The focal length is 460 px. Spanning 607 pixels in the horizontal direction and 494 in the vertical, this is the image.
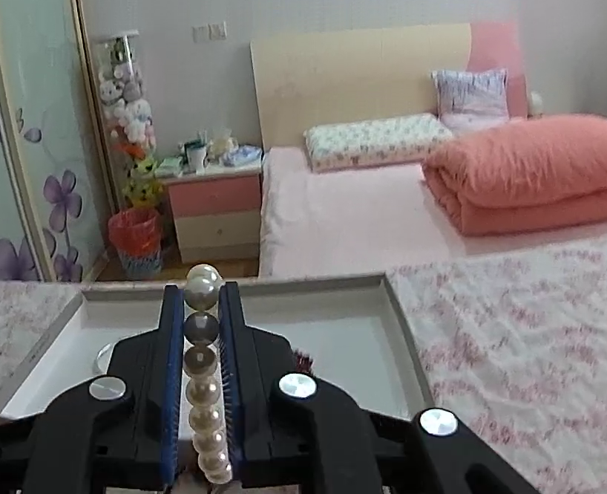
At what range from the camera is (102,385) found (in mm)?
77

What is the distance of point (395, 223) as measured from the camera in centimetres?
140.4

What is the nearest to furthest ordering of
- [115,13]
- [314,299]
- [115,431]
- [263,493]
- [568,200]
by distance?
[115,431]
[263,493]
[314,299]
[568,200]
[115,13]

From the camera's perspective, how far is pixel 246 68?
2.193m

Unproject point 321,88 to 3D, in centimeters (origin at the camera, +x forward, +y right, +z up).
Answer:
(217.9, 10.8, 77.5)

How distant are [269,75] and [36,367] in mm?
2035

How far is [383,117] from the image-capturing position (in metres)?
2.243

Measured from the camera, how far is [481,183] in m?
1.175

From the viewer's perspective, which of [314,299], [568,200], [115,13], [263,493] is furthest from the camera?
[115,13]

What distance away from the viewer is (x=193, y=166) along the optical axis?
2101 mm

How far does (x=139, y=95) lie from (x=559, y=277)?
207.7 cm

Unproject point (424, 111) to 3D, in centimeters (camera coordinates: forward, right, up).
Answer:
(223.7, 64.6, 66.8)

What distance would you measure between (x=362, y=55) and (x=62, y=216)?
5.339ft

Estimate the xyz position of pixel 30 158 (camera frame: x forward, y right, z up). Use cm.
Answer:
(154.9, -106.8, 33.2)

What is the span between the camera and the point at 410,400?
1.088 feet

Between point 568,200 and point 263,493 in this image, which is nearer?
point 263,493

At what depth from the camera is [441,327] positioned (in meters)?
0.418

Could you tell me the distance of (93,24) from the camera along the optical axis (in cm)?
202.5

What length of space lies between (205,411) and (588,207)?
1383 millimetres

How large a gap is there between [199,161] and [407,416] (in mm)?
1953

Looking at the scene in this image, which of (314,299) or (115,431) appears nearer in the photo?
(115,431)

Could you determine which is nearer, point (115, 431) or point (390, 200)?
point (115, 431)

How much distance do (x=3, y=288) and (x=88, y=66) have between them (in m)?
1.968
